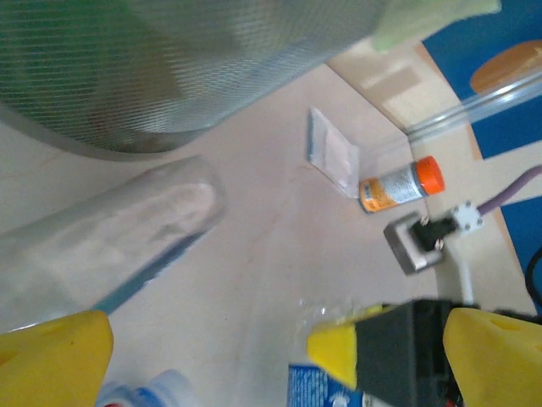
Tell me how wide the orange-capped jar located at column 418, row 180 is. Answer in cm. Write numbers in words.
five centimetres
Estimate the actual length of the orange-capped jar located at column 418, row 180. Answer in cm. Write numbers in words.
eleven centimetres
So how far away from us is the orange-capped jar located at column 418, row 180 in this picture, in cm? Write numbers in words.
forty-three centimetres
